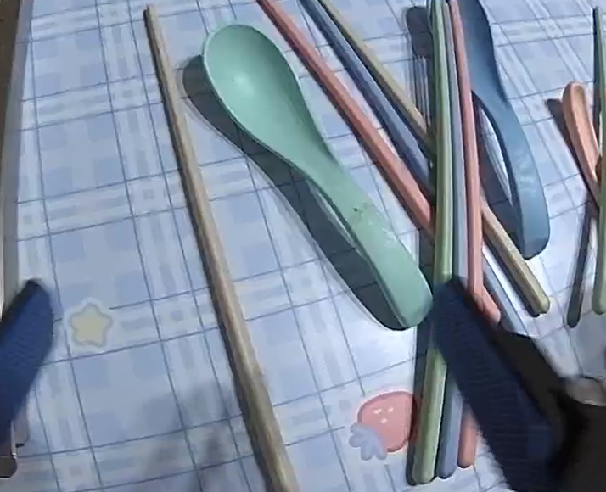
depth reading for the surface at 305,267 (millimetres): 207
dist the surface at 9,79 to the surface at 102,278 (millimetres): 84
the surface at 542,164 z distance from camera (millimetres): 247
